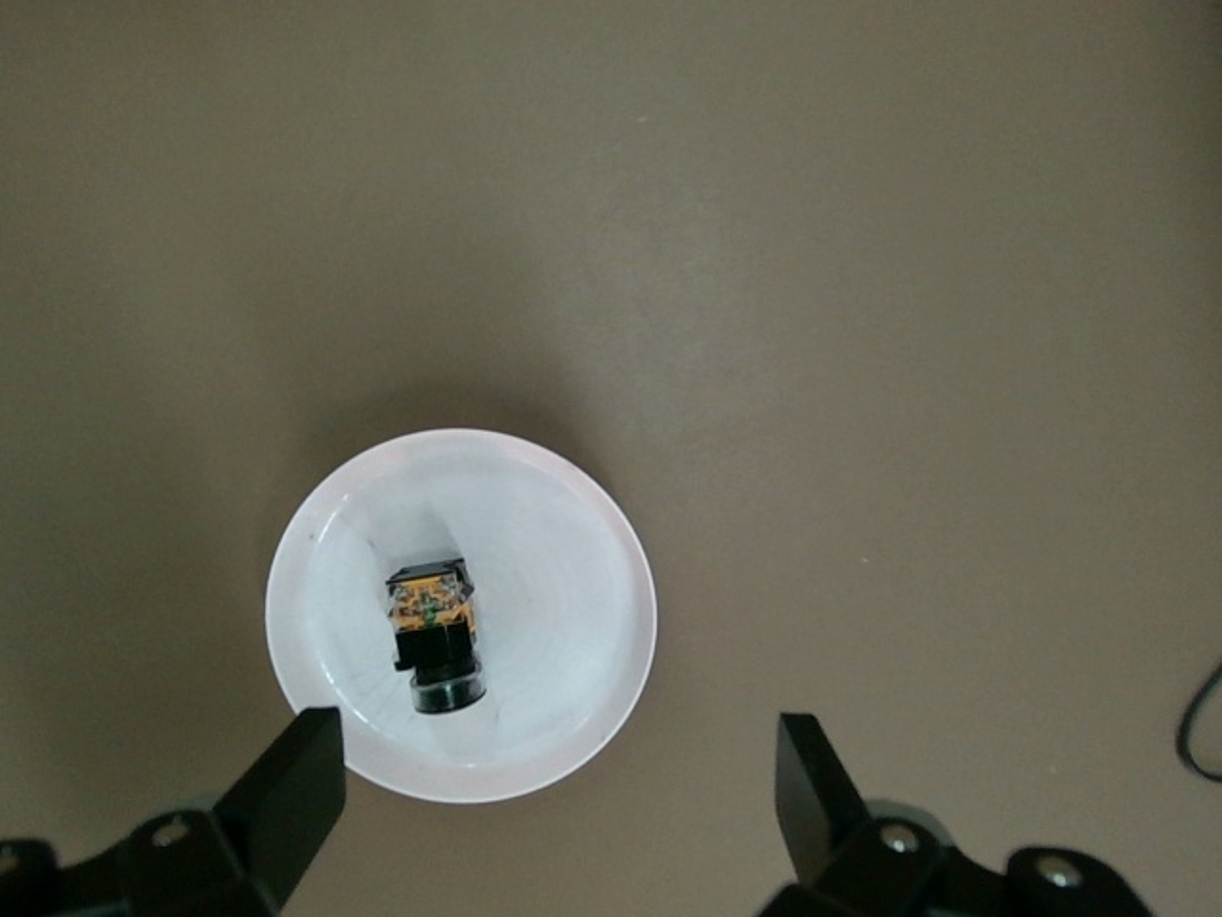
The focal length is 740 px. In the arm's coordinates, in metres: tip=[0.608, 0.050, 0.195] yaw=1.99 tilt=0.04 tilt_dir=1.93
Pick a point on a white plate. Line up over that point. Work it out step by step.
White plate: at (566, 606)
Going straight down, the gripper lands at: (573, 538)
Error right in the image ≈ -0.005 m
Error up in the image ≈ -0.035 m
Image right, in the arm's axes = (cos(yaw), sin(yaw)) = (cos(1.99), sin(1.99)) = (-0.407, 0.913)
Image up, in the arm's axes = (-sin(yaw), cos(yaw)) = (-0.913, -0.407)
Move = error right × image right + error up × image up = -0.005 × (-0.407, 0.913) + (-0.035) × (-0.913, -0.407) = (0.034, 0.010) m
Goal = tip + move = (0.608, 0.050) + (0.034, 0.010) = (0.642, 0.060) m
Distance to move = √(0.034² + 0.010²) = 0.035 m
Lined up before the move (within 0.02 m)? 0.035 ≥ 0.02, so no
